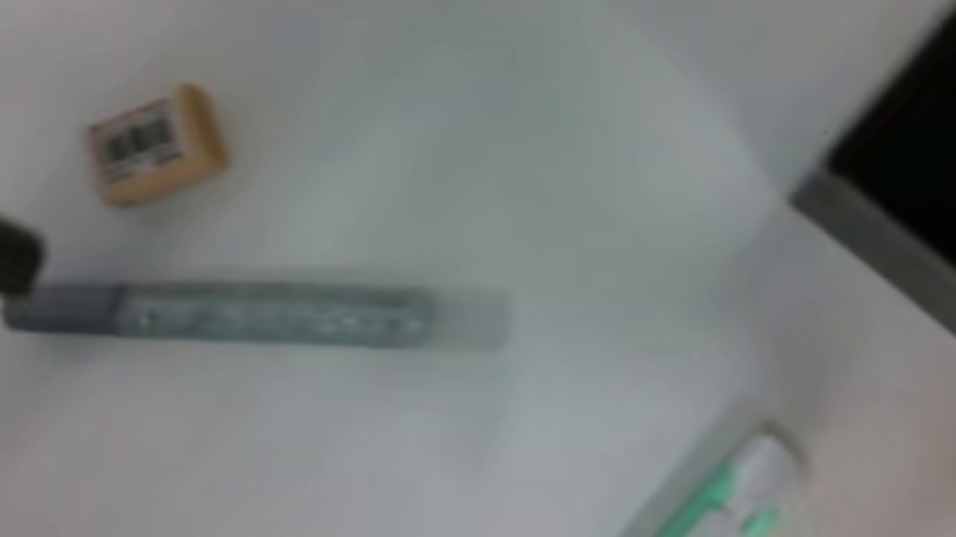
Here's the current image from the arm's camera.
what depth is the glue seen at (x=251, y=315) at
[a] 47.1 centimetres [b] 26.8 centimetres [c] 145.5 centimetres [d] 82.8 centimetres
[b]
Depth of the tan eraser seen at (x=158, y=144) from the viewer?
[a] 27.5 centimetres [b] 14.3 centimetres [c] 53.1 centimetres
[a]
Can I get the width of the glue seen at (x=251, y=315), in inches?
0.6 inches
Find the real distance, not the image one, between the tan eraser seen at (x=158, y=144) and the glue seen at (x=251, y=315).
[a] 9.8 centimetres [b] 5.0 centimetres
[b]
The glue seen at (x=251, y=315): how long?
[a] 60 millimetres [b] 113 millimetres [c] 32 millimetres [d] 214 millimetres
[b]
